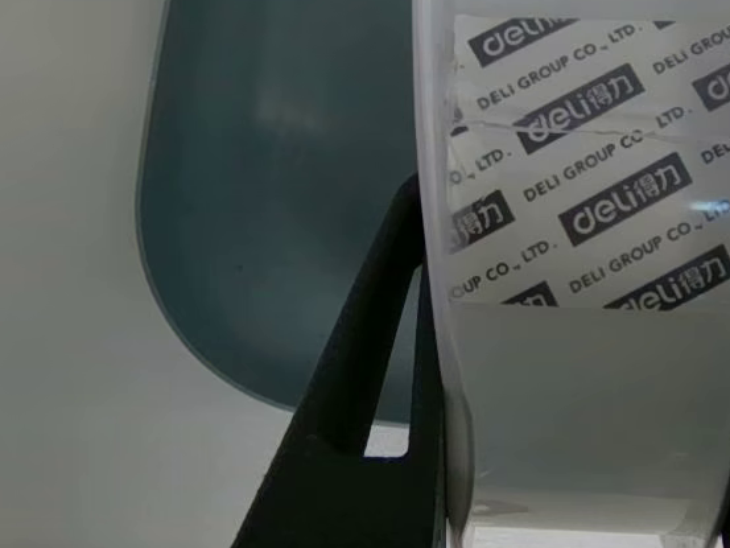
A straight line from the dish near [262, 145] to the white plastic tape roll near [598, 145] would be 5 inches long.
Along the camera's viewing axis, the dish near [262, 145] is 8 inches out.
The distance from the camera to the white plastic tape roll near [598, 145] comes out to 3 inches.
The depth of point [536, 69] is 3 inches.
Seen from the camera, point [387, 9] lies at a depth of 8 inches.
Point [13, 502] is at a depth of 8 inches.
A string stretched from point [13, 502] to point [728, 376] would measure 7 inches.
